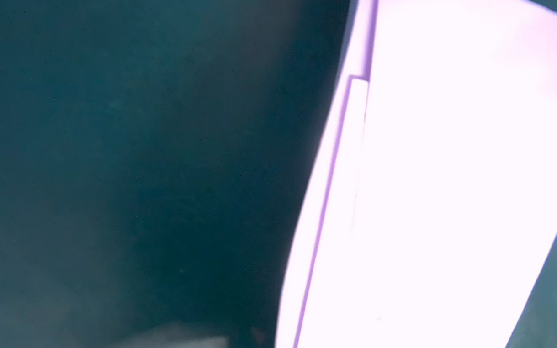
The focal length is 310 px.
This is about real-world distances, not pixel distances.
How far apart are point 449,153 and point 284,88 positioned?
0.062 m

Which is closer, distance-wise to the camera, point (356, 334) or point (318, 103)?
point (318, 103)

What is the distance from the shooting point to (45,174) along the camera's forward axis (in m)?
0.076

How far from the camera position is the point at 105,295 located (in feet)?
0.286

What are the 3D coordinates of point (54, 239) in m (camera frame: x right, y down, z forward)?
(-0.059, 0.016, 0.080)

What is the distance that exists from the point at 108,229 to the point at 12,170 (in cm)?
2.5

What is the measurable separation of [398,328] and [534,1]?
118 mm

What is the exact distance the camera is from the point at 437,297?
0.124m

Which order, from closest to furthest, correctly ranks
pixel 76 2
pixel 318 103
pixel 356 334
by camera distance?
pixel 76 2, pixel 318 103, pixel 356 334

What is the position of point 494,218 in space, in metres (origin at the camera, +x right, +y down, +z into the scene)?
(0.086, 0.017, 0.122)

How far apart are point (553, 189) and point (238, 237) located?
13.2 centimetres

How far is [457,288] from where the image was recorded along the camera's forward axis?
127 millimetres

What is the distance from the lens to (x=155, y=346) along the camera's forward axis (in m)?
0.096

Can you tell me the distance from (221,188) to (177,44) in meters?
0.037

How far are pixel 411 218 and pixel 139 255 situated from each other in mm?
89

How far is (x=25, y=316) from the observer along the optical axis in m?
0.083

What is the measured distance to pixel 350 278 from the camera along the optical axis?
10.8 cm

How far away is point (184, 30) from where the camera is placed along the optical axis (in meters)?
0.076

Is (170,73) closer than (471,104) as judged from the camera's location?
Yes

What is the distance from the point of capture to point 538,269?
0.142 meters

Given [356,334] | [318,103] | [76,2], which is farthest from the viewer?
[356,334]

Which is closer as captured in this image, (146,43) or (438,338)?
(146,43)

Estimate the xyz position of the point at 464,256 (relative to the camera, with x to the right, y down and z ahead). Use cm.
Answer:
(7.5, 3.1, 12.3)
